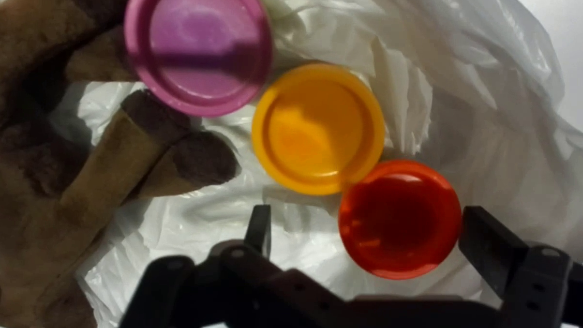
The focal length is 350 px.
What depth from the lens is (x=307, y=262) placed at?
0.23 meters

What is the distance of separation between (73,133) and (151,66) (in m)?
0.10

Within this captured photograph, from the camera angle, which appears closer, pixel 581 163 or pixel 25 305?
pixel 581 163

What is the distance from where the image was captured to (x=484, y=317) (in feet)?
0.28

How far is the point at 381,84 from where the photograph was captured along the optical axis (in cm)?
16.5

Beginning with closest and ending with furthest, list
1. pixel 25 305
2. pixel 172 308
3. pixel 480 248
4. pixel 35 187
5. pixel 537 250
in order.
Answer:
pixel 172 308
pixel 537 250
pixel 480 248
pixel 35 187
pixel 25 305

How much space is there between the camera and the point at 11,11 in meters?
0.14

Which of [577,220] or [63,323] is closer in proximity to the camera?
[577,220]

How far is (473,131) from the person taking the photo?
0.577 feet

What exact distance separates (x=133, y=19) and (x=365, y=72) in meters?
0.10

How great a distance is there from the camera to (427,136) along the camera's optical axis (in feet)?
0.59

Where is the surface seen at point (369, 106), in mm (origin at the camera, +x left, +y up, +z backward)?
(-29, 21, -131)

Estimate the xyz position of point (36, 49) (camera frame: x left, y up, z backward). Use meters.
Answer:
(0.100, 0.045, -0.142)

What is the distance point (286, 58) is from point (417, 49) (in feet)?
0.19

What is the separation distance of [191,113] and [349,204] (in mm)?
73

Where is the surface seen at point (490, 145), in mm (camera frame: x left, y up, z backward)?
(-96, 9, -170)

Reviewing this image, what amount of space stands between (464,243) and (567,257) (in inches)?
1.76

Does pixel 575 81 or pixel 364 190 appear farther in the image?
pixel 575 81

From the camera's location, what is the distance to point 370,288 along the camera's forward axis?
8.96 inches

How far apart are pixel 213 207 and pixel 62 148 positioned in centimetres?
8.2

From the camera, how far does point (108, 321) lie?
24.1cm

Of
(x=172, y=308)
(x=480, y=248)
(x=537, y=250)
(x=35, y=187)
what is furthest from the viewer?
(x=35, y=187)

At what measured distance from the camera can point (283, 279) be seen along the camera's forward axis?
94 millimetres
